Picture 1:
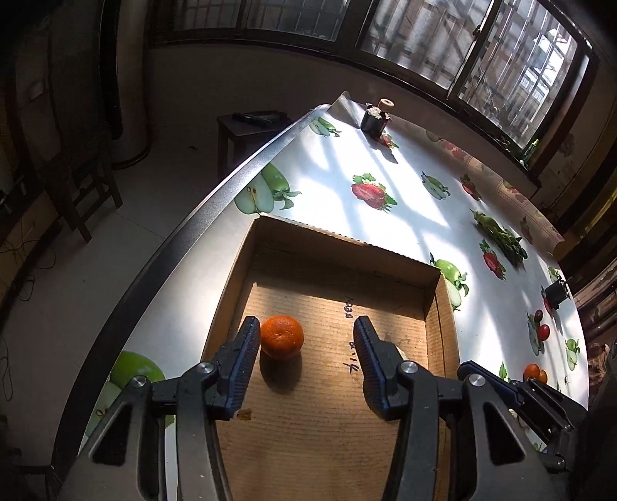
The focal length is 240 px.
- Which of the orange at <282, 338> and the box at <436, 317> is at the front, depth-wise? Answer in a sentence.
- I'd say the orange.
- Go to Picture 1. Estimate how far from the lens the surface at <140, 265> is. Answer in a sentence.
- It's roughly 90.6 centimeters from the lens.
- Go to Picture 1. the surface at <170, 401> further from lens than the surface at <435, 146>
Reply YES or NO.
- NO
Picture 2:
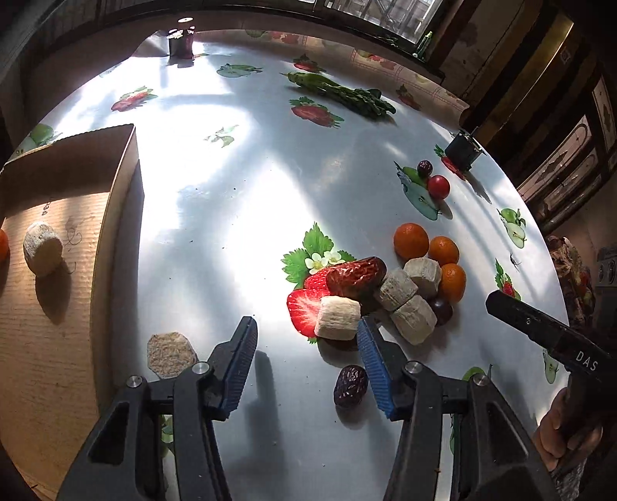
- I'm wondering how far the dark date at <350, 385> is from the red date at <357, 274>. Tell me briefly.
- Around 6.6 centimeters.
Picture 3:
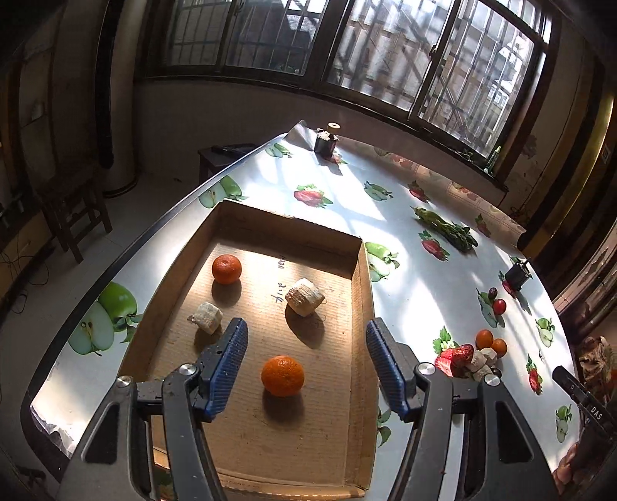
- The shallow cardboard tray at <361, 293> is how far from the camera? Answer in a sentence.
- Its depth is about 26.9 centimeters.
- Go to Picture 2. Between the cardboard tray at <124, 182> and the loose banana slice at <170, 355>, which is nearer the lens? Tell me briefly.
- The loose banana slice.
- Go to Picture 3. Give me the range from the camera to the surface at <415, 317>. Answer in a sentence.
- That's 29.1 centimeters.
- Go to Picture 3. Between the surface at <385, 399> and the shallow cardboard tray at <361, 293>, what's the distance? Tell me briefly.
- Roughly 12.4 centimeters.
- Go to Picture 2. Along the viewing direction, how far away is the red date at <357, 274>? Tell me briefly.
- Depth: 14.1 centimeters.
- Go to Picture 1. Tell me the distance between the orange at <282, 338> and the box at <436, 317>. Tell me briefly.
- Around 16.4 centimeters.
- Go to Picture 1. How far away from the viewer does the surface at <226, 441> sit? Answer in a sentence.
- Its depth is about 12.6 centimeters.
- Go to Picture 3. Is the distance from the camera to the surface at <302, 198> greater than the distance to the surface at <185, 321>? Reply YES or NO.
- YES
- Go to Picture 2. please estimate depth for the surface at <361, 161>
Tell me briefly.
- Close to 24.5 centimeters.
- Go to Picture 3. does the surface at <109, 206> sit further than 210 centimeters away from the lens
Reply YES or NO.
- NO
